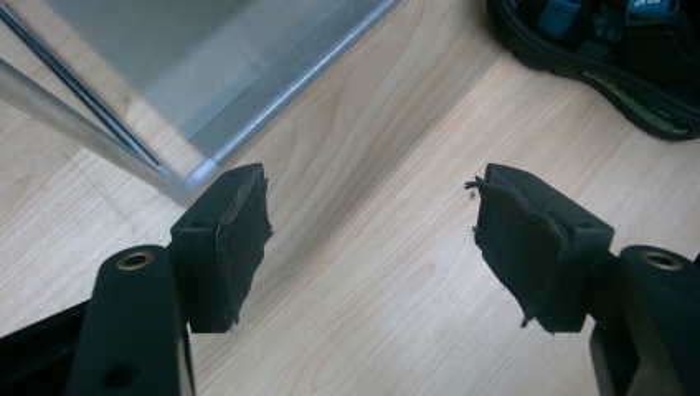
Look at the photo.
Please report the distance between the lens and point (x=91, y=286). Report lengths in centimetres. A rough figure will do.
From the viewpoint of this photo, point (x=91, y=286) is 22 cm away.
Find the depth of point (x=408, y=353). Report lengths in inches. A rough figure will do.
Point (x=408, y=353) appears at a camera distance of 9 in.
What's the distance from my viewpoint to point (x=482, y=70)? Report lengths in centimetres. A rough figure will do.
In this image, the depth of point (x=482, y=70) is roughly 26 cm.
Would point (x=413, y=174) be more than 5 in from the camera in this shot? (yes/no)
yes
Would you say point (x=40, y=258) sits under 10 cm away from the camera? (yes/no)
no
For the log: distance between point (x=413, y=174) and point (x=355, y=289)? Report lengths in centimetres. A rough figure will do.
From point (x=413, y=174) to point (x=355, y=289) it is 9 cm.
